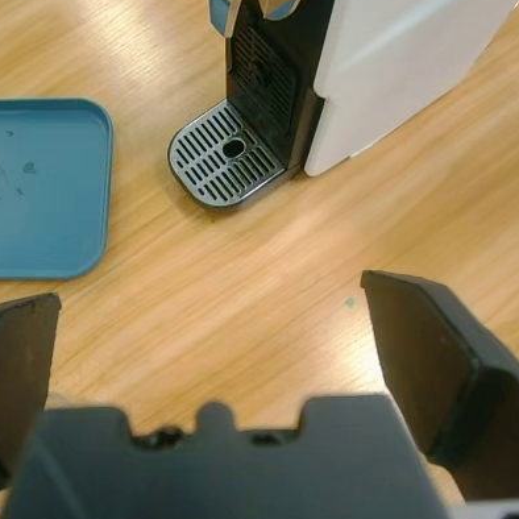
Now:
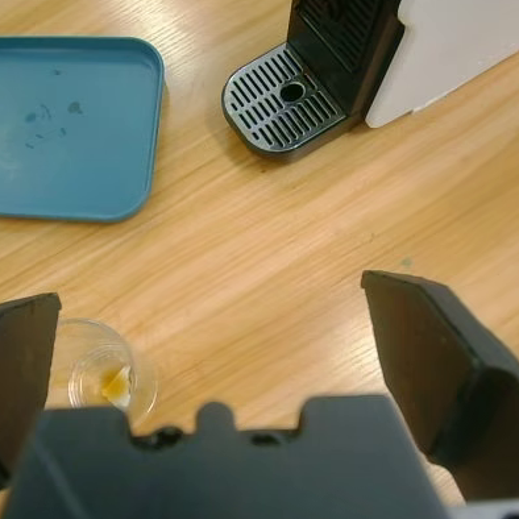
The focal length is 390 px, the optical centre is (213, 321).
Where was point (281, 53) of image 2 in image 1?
[221, 110]
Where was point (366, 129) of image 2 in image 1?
[307, 177]
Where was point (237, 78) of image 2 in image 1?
[182, 136]
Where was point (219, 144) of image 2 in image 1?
[169, 197]
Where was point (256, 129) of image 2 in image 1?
[201, 185]
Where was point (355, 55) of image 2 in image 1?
[284, 119]
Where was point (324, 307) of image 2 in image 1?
[276, 349]
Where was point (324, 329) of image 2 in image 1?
[277, 371]
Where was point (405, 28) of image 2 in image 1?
[323, 99]
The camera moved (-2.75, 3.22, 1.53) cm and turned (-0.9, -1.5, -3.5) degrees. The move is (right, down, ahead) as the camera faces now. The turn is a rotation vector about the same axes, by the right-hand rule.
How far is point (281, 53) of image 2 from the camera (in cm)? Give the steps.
In image 1: (221, 110)
Lens distortion: small
Without the rotation = (221, 110) rotated by (0.9, 1.5, 3.5) degrees = (245, 103)
Disparity in y = 103 - 53 = 50 px
Pixels from centre = 103 - 321 = -218 px
Depth = (focal length · move down - pixels from centre · move ahead) / disparity = (390 · 3.22 - (-218) · 1.53) / 50 = (1255.8 - (-333.54)) / 50 = 1589.34 / 50 = 31.8 cm
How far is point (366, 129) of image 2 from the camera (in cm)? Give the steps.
In image 1: (307, 177)
Lens distortion: small
Without the rotation = (307, 177) rotated by (0.9, 1.5, 3.5) degrees = (327, 175)
Disparity in y = 175 - 129 = 46 px
Pixels from centre = 175 - 321 = -146 px
Depth = (focal length · move down - pixels from centre · move ahead) / disparity = (390 · 3.22 - (-146) · 1.53) / 46 = (1255.8 - (-223.38)) / 46 = 1479.18 / 46 = 32.2 cm
